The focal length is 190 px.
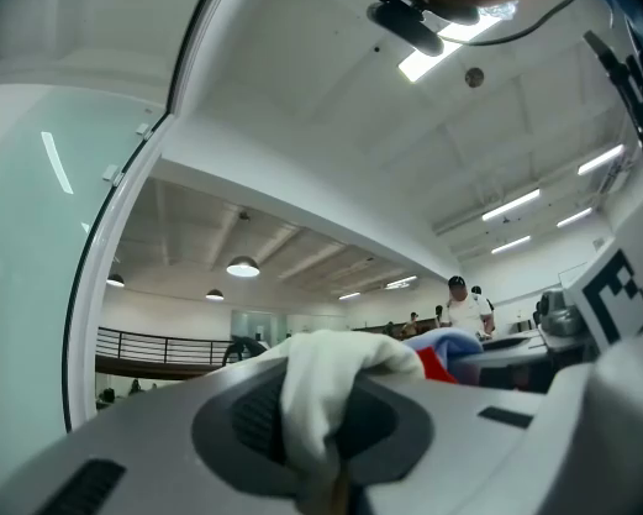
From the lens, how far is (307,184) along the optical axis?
173.9 centimetres

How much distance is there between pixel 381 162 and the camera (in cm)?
291.9

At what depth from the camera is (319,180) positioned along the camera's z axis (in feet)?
6.20

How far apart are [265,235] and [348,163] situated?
9.486ft

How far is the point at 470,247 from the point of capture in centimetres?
533.0

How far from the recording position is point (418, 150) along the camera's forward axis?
105.45 inches

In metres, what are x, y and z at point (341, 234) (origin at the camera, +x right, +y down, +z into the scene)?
(0.208, -0.247, 1.940)

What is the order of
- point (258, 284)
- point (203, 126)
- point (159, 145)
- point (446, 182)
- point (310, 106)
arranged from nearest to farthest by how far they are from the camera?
point (159, 145) < point (203, 126) < point (310, 106) < point (446, 182) < point (258, 284)

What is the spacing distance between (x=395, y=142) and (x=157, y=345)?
7.60 metres

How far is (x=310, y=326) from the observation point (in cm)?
705.9

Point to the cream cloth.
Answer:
(323,389)

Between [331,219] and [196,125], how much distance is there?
4.688 feet

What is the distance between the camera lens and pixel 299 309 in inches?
279.18

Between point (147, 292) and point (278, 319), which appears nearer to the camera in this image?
point (147, 292)

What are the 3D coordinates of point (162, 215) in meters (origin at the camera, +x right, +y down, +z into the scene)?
(-3.069, -0.853, 2.877)

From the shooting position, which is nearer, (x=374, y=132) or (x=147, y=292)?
(x=374, y=132)

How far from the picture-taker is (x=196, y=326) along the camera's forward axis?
483.7cm

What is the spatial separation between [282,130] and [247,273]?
210.5cm
